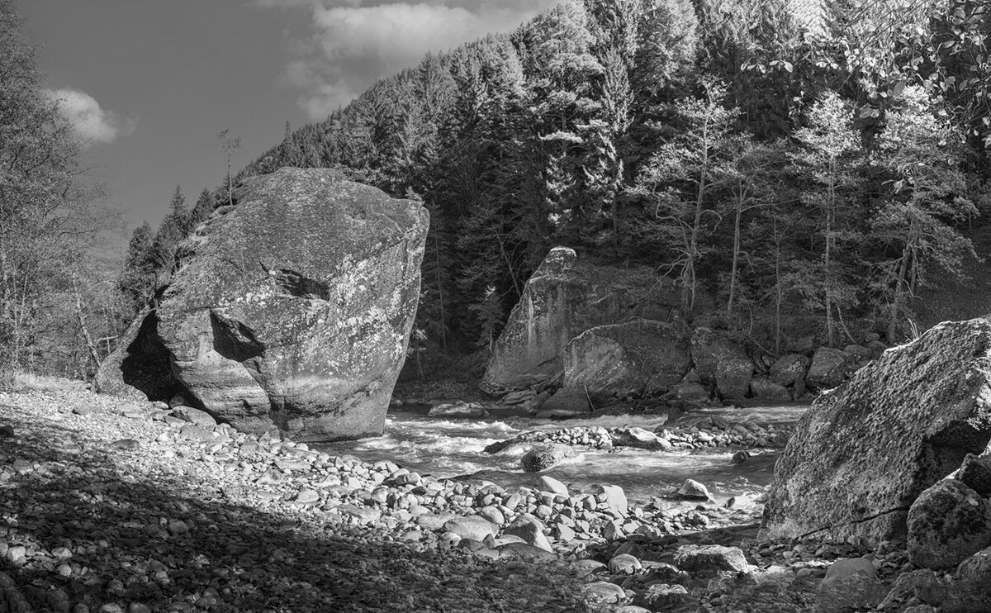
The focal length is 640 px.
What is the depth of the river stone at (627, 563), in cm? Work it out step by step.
Edge pixels: (607, 564), (641, 564)
True span: about 28.8 cm
Span in pixels = 641 - 607 = 34 px
Distance = focal length * true span / span in pixels = 640 * 28.8 / 34 = 542.1 cm
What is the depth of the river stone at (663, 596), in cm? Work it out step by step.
Edge pixels: (644, 602), (686, 589)
True span: about 30.6 cm
Span in pixels = sqrt((686 - 644)^2 + (602 - 589)^2) = 44 px
Distance = focal length * true span / span in pixels = 640 * 30.6 / 44 = 445.1 cm
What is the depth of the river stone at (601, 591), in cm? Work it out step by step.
Edge pixels: (581, 592), (625, 594)
True span: about 31.9 cm
Span in pixels = sqrt((625 - 581)^2 + (594 - 592)^2) = 44 px
Distance = focal length * true span / span in pixels = 640 * 31.9 / 44 = 464.0 cm
